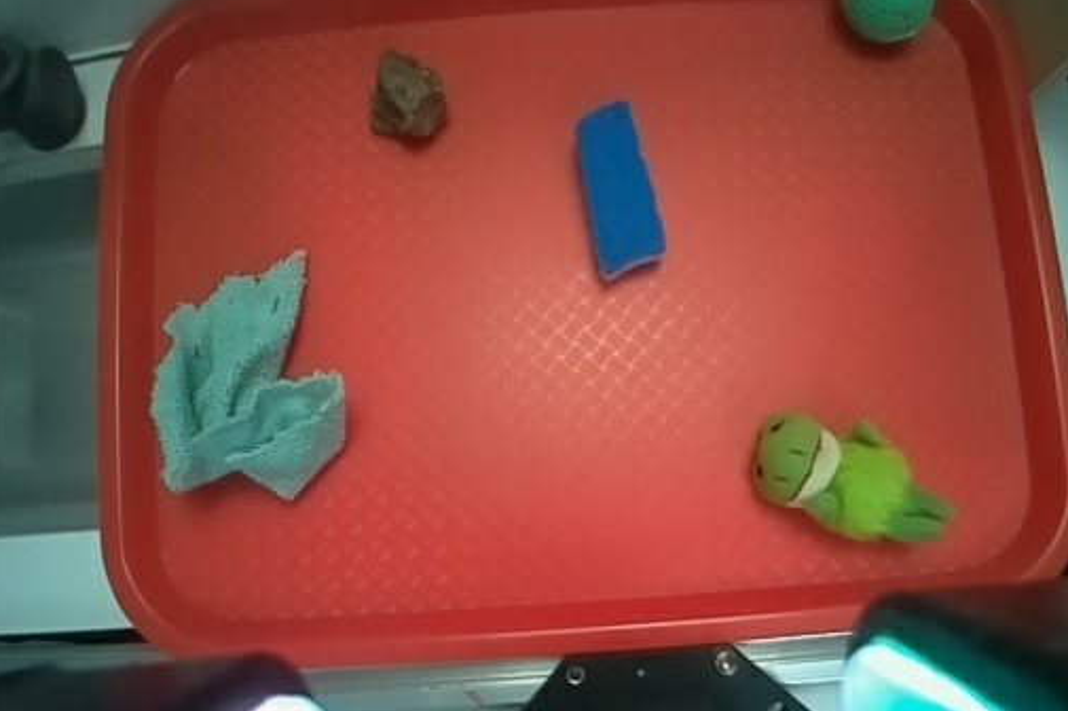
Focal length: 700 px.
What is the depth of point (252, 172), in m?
0.301
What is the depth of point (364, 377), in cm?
29.3
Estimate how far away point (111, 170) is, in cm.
28.8
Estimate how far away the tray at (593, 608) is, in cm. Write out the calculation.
Actual size ≈ 40.8 cm
Edge pixels: (102, 333), (1059, 273)
Size in the image = sqrt((1059 - 102)^2 + (333 - 273)^2) = 959 px
Depth = focal length * actual size / size in the image = 700 * 40.8 / 959 = 29.8 cm
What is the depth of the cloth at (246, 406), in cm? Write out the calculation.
Actual size ≈ 8.5 cm
Edge pixels: (212, 295), (272, 491)
Size in the image = sqrt((272 - 212)^2 + (491 - 295)^2) = 205 px
Depth = focal length * actual size / size in the image = 700 * 8.5 / 205 = 29.0 cm
